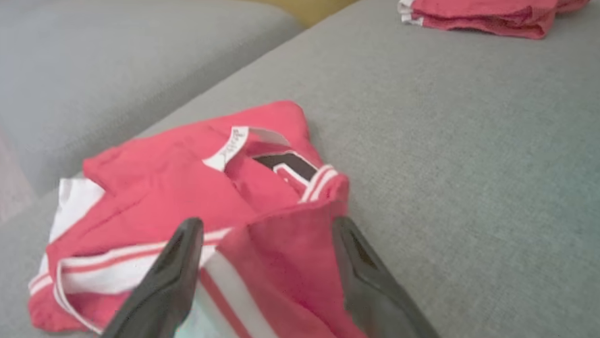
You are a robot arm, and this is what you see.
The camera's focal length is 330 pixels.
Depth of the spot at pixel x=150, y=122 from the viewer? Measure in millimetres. roughly 485 millimetres
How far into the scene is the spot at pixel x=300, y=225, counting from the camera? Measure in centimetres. roughly 11.5 centimetres
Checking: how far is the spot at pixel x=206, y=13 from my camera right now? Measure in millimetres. roughly 677 millimetres
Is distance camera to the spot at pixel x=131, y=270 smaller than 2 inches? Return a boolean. false
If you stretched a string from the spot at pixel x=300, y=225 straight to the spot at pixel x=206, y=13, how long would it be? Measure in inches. roughly 26.8 inches
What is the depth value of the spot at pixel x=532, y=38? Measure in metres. roughly 0.351 metres
